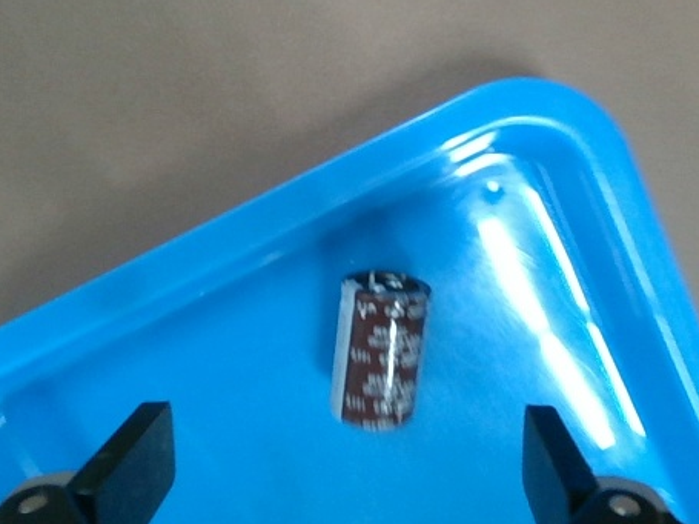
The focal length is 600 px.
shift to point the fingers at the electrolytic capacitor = Right: 9 mm, then up: 32 mm.
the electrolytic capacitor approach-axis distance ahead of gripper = 22 mm.
